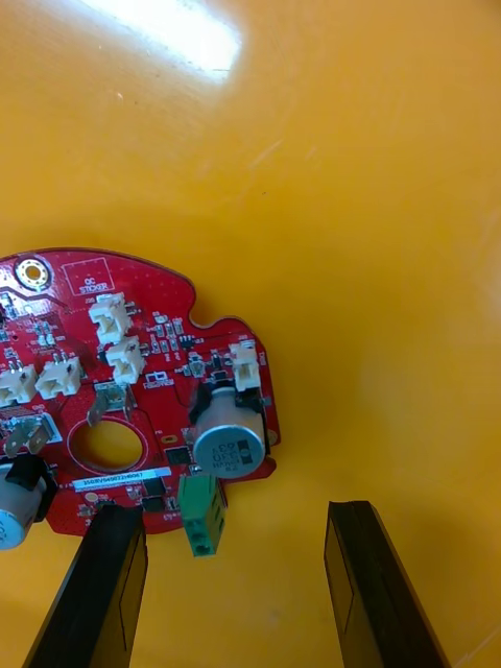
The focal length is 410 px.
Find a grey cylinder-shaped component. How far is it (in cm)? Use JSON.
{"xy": [223, 439], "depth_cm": 9.0}
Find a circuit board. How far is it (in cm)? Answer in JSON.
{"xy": [52, 314], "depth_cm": 9.3}
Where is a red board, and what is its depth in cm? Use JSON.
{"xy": [162, 400], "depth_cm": 10.4}
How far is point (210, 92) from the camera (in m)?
0.091
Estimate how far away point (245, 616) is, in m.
0.139
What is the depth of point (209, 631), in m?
0.141
